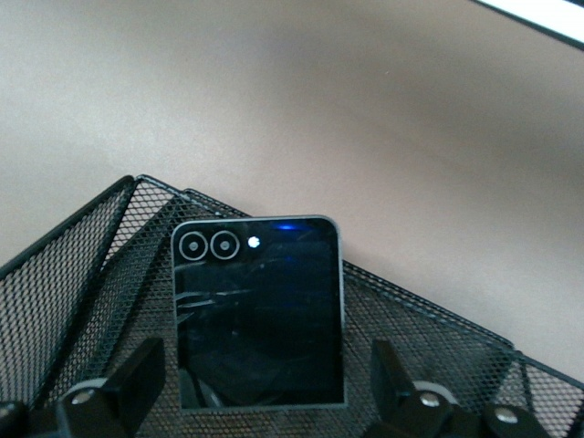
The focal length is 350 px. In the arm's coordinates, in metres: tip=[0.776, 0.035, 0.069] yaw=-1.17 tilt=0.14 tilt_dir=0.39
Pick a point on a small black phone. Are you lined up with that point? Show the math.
Small black phone: at (258, 312)
Going straight down, the gripper lands at: (271, 348)
Offset right in the picture ≈ -0.005 m
Offset up in the picture ≈ 0.019 m
Picture right, in the arm's axes = (cos(yaw), sin(yaw)) = (cos(-1.17), sin(-1.17)) = (0.390, -0.921)
Picture up, in the arm's axes = (-sin(yaw), cos(yaw)) = (0.921, 0.390)
Move = offset right × picture right + offset up × picture up = -0.005 × (0.390, -0.921) + 0.019 × (0.921, 0.390) = (0.016, 0.012) m
Goal = tip + move = (0.776, 0.035) + (0.016, 0.012) = (0.792, 0.047) m
Distance to move = √(0.016² + 0.012²) = 0.02000 m
Lined up (within 0.02 m)? 0.02000 ≥ 0.02, so no
